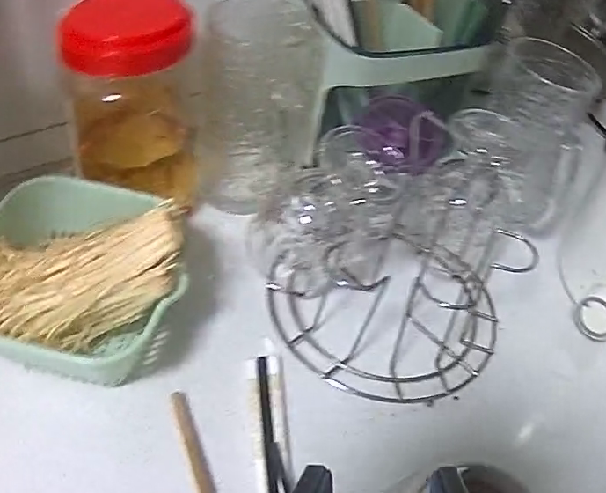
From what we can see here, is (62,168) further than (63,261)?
Yes

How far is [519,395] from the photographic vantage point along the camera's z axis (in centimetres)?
44.1

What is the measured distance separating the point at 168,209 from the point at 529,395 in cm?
27.8

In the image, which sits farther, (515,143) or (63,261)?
(515,143)

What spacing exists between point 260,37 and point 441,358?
0.255 meters

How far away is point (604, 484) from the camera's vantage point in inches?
15.66

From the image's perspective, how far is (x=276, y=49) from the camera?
0.429 meters

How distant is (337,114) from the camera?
0.497 m

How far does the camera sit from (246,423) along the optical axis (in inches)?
15.69

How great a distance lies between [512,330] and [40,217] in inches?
14.07

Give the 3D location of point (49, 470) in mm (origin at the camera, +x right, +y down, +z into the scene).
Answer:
(-154, 127, 356)

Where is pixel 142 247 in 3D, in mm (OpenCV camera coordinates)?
(-93, -1, 373)

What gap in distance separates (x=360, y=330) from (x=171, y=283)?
0.490ft

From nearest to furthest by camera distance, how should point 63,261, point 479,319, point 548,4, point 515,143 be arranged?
1. point 63,261
2. point 515,143
3. point 479,319
4. point 548,4

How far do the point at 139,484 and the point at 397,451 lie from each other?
16.2 cm

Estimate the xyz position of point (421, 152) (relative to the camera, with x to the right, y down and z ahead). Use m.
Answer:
(0.073, -0.059, 0.405)

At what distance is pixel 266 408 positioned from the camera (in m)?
0.401

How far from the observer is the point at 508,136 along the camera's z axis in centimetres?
43.5

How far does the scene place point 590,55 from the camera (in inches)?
22.44

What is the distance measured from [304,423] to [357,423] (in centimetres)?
3.4

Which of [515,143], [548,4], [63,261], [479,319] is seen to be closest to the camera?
[63,261]

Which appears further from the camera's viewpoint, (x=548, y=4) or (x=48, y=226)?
(x=548, y=4)

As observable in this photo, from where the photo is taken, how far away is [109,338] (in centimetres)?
39.6
